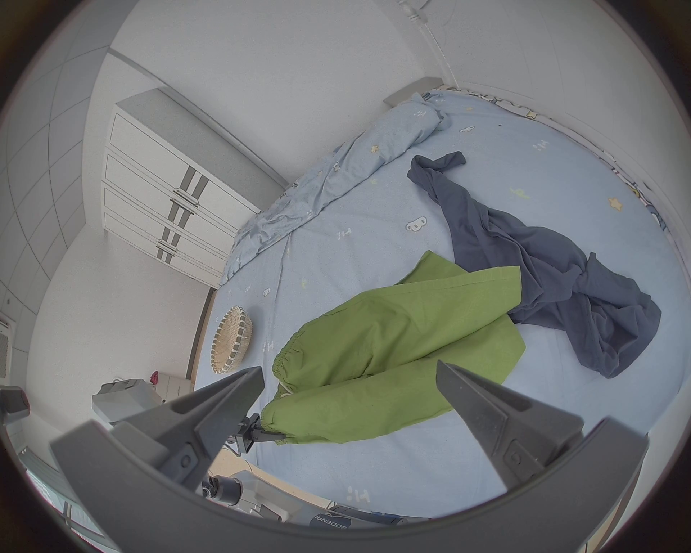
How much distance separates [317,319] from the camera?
1.407 ft

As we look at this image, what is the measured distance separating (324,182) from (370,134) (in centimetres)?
28.6

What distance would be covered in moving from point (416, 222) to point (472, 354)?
31.6cm

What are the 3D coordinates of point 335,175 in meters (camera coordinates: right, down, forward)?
(-0.036, -0.410, 0.701)

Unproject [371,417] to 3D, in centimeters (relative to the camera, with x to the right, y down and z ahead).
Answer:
(4.1, 21.4, 24.2)

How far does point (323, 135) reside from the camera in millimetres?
1325

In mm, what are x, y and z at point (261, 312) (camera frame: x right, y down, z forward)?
(-317, 135, 671)

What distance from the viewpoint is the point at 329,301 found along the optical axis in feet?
1.56

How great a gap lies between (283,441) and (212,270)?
2158 mm

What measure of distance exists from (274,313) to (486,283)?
60.1 centimetres

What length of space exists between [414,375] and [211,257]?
2.15 metres

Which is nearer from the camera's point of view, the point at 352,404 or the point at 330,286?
the point at 352,404

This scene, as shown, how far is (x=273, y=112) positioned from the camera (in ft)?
3.71

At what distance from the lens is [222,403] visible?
0.176 ft

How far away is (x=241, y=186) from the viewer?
1.25 meters

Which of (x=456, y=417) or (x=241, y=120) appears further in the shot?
(x=241, y=120)

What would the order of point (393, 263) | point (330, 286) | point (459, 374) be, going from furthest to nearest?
point (330, 286)
point (393, 263)
point (459, 374)

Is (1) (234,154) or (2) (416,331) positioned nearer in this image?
(2) (416,331)

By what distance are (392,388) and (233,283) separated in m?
1.14

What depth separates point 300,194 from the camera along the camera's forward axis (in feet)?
2.73

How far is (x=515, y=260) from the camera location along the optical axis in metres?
0.21

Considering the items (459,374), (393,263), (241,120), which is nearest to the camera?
(459,374)

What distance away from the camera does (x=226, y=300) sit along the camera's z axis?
1.03m
